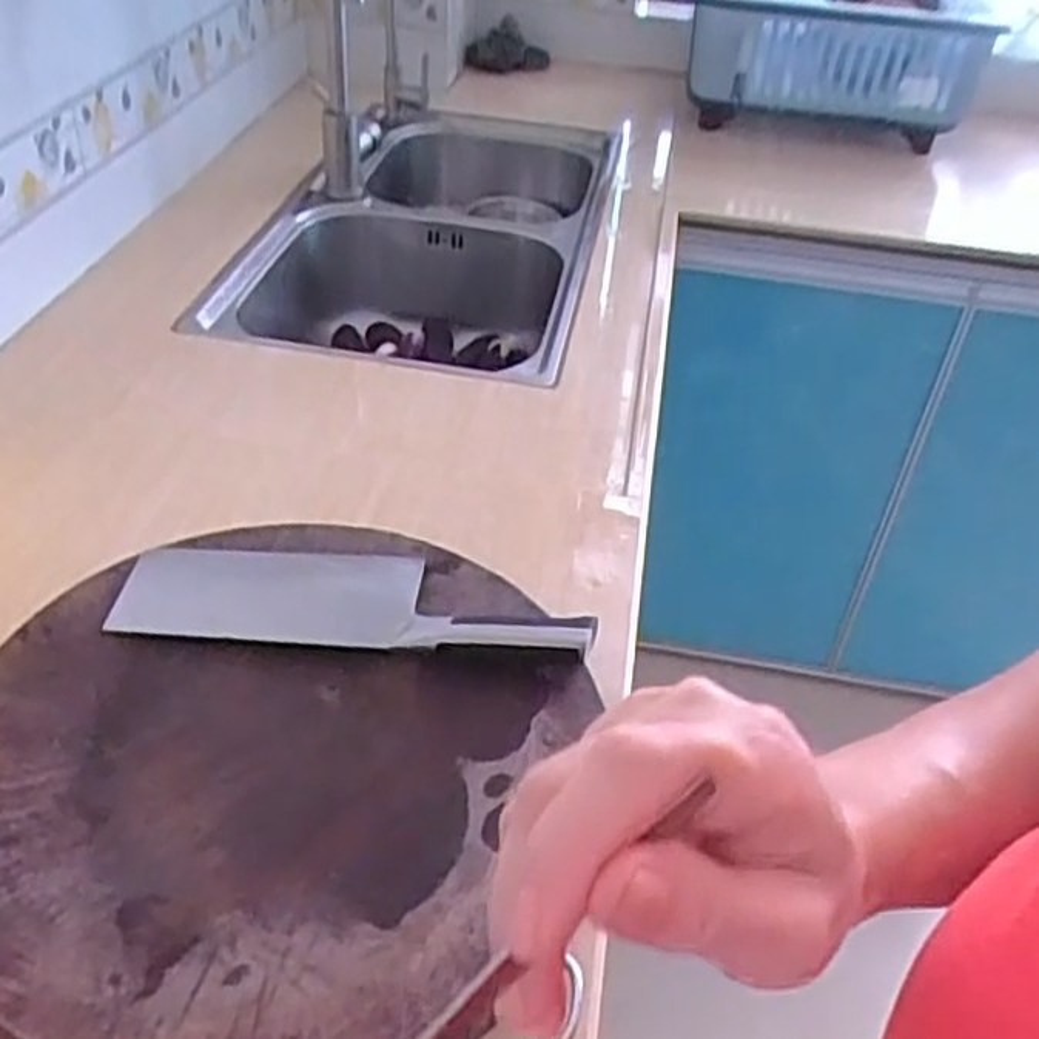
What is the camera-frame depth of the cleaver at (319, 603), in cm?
63.5
